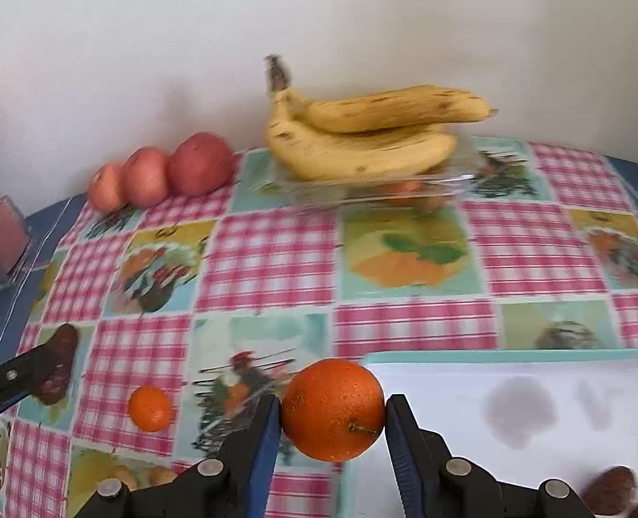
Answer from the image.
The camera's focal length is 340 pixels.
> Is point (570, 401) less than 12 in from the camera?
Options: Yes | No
Yes
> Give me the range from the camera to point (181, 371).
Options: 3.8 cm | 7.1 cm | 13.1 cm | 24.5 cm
24.5 cm
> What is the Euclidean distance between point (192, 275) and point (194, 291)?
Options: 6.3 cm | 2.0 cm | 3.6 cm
2.0 cm
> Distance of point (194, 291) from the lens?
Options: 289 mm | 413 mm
289 mm
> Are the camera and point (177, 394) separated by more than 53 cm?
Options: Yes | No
No
